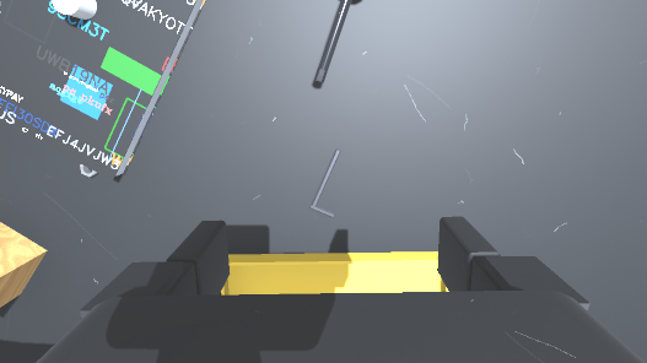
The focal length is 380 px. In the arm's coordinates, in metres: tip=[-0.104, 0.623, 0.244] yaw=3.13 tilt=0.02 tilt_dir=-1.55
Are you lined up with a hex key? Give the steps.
Hex key: pixel (323, 185)
Going straight down, the gripper lands at: (331, 156)
Gap right in the picture ~ -0.008 m
Gap up in the picture ~ -0.025 m
Picture right, in the arm's axes = (cos(yaw), sin(yaw)) = (cos(3.13), sin(3.13)) = (-1.000, 0.012)
Picture up, in the arm's axes = (-sin(yaw), cos(yaw)) = (-0.012, -1.000)
Move = gap right * picture right + gap up * picture up = -0.008 * (-1.000, 0.012) + (-0.025) * (-0.012, -1.000) = (0.008, 0.025) m
New position = tip + move = (-0.104, 0.623) + (0.008, 0.025) = (-0.096, 0.648) m
Distance to move = sqrt(0.008**2 + 0.025**2) = 0.026 m
Lined up (within 0.02 m)? 0.026 >= 0.02, so no
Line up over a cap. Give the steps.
Cap: pixel (74, 1)
Going straight down, the gripper lands at: (331, 156)
Gap right in the picture ~ -0.183 m
Gap up in the picture ~ 0.124 m
Picture right, in the arm's axes = (cos(yaw), sin(yaw)) = (cos(3.13), sin(3.13)) = (-1.000, 0.012)
Picture up, in the arm's axes = (-sin(yaw), cos(yaw)) = (-0.012, -1.000)
Move = gap right * picture right + gap up * picture up = -0.183 * (-1.000, 0.012) + 0.124 * (-0.012, -1.000) = (0.182, -0.126) m
New position = tip + move = (-0.104, 0.623) + (0.182, -0.126) = (0.078, 0.497) m
Distance to move = sqrt(0.182**2 + (-0.126)**2) = 0.221 m
Lined up already (within 0.02 m)? 0.221 >= 0.02, so no
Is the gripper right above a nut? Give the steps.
Nut: pixel (86, 171)
Going straight down, the gripper lands at: (331, 156)
Gap right in the picture ~ -0.217 m
Gap up in the picture ~ -0.009 m
Picture right, in the arm's axes = (cos(yaw), sin(yaw)) = (cos(3.13), sin(3.13)) = (-1.000, 0.012)
Picture up, in the arm's axes = (-sin(yaw), cos(yaw)) = (-0.012, -1.000)
Move = gap right * picture right + gap up * picture up = -0.217 * (-1.000, 0.012) + (-0.009) * (-0.012, -1.000) = (0.217, 0.006) m
New position = tip + move = (-0.104, 0.623) + (0.217, 0.006) = (0.113, 0.629) m
Distance to move = sqrt(0.217**2 + 0.006**2) = 0.217 m
Lined up (within 0.02 m)? 0.217 >= 0.02, so no
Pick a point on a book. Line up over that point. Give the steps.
Book: pixel (100, 57)
Going straight down, the gripper lands at: (331, 156)
Gap right in the picture ~ -0.183 m
Gap up in the picture ~ 0.087 m
Picture right, in the arm's axes = (cos(yaw), sin(yaw)) = (cos(3.13), sin(3.13)) = (-1.000, 0.012)
Picture up, in the arm's axes = (-sin(yaw), cos(yaw)) = (-0.012, -1.000)
Move = gap right * picture right + gap up * picture up = -0.183 * (-1.000, 0.012) + 0.087 * (-0.012, -1.000) = (0.182, -0.089) m
New position = tip + move = (-0.104, 0.623) + (0.182, -0.089) = (0.078, 0.534) m
Distance to move = sqrt(0.182**2 + (-0.089)**2) = 0.203 m
Lined up already (within 0.02 m)? 0.203 >= 0.02, so no
